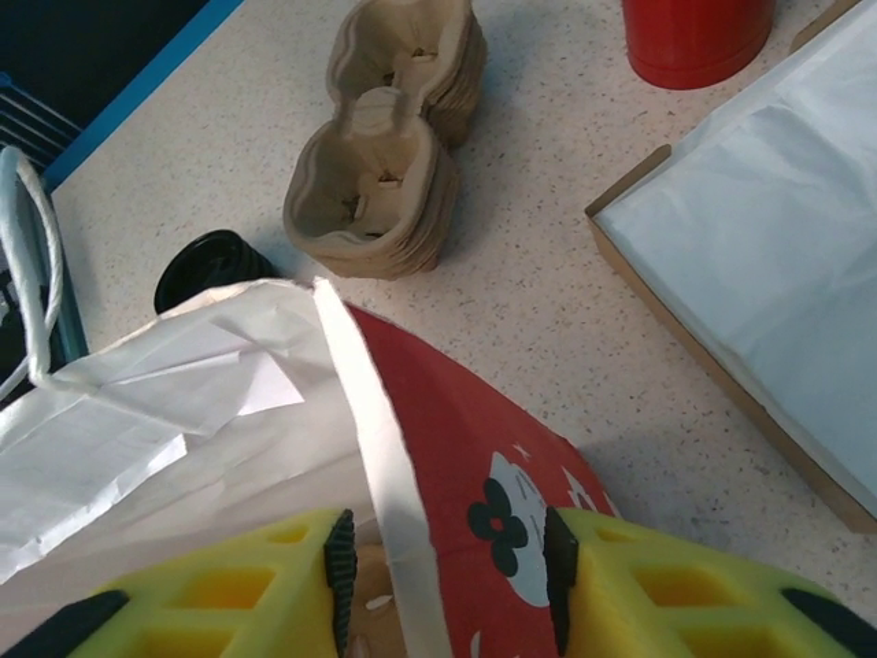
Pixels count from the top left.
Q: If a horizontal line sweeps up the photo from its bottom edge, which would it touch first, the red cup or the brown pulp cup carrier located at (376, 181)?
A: the brown pulp cup carrier
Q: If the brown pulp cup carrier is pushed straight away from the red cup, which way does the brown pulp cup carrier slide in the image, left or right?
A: left
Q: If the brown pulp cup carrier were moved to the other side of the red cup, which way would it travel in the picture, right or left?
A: right
